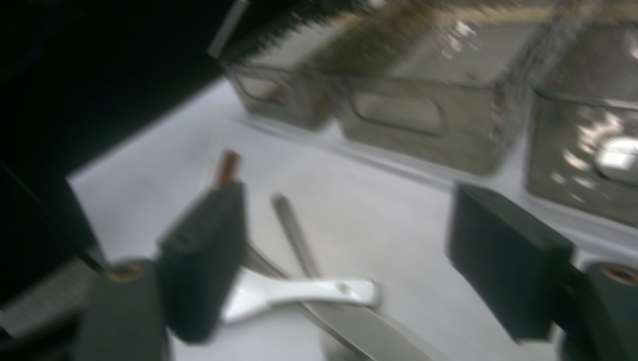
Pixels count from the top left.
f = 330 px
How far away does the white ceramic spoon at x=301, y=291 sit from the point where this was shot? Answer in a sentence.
The white ceramic spoon at x=301, y=291 sits 203 mm from the camera.
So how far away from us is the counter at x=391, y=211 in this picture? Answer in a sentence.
Relative to the camera, the counter at x=391, y=211 sits at a depth of 248 mm.
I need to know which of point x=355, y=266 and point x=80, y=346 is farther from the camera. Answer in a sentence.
When point x=355, y=266 and point x=80, y=346 are compared by camera distance, the farther is point x=355, y=266.
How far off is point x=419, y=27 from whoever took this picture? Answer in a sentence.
Point x=419, y=27 has a depth from the camera of 391 mm.
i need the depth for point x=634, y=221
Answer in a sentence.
From the viewpoint of this photo, point x=634, y=221 is 178 mm away.
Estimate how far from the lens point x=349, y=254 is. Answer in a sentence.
The estimated depth of point x=349, y=254 from the camera is 232 mm.
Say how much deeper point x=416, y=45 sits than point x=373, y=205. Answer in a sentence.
The distance from the camera to point x=416, y=45 minus the distance to point x=373, y=205 comes out to 134 mm.
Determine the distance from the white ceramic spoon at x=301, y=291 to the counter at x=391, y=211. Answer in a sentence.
The vector from the white ceramic spoon at x=301, y=291 to the counter at x=391, y=211 has a length of 92 mm.
